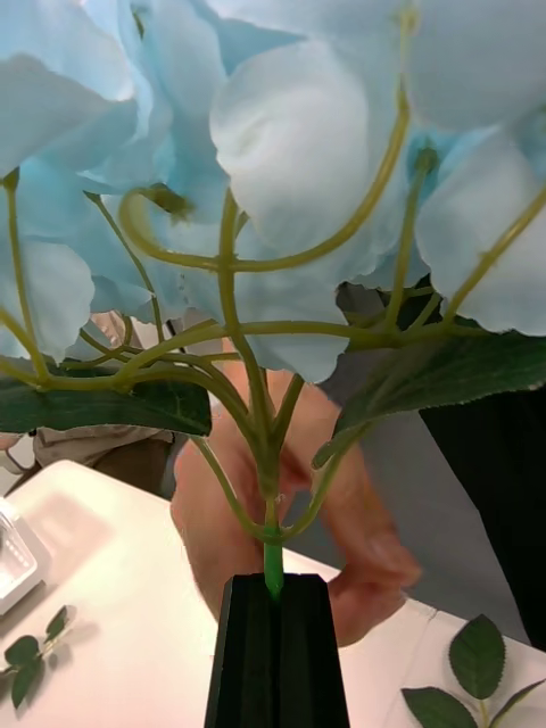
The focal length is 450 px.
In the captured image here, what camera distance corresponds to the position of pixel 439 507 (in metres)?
1.378

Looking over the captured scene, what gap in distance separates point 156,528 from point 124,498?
130 millimetres

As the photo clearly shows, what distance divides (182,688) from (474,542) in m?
1.057

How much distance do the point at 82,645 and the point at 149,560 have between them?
0.121 metres

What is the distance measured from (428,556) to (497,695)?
3.335 feet

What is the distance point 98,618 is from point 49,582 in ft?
0.467

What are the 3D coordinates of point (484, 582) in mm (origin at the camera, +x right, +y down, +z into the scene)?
(551, 553, 1126)

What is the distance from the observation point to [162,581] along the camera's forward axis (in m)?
0.561

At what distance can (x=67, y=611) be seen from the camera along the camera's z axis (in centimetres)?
57.6

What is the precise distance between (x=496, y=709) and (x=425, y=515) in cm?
112.7

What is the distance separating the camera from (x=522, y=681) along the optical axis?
327 mm

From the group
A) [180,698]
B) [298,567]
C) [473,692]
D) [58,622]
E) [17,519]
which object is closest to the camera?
[473,692]

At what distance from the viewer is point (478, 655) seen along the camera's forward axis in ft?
1.124

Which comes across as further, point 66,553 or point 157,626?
point 66,553

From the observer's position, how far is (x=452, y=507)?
4.464 ft

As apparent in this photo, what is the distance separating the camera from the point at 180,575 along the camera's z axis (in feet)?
1.833

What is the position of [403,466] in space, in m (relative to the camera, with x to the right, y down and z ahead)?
(0.485, 0.362, 1.595)

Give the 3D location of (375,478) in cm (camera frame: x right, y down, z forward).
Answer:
(38.9, 40.4, 160.1)

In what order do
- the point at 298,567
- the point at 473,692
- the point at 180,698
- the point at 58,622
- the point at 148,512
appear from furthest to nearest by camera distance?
the point at 148,512
the point at 58,622
the point at 298,567
the point at 180,698
the point at 473,692

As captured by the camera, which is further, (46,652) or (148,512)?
(148,512)

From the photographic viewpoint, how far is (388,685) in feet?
1.183

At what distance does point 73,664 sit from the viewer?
500 mm

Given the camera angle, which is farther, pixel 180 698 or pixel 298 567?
pixel 298 567
